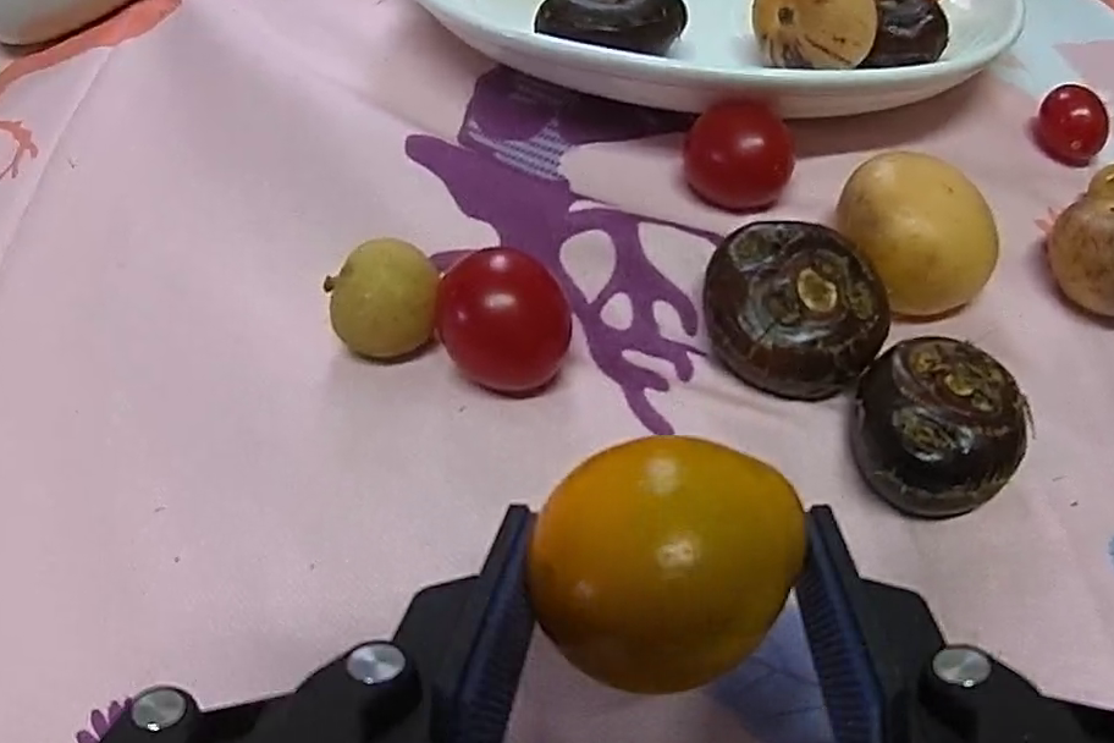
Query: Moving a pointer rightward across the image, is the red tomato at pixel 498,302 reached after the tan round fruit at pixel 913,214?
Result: No
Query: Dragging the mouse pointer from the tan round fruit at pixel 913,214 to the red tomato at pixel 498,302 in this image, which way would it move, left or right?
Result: Left
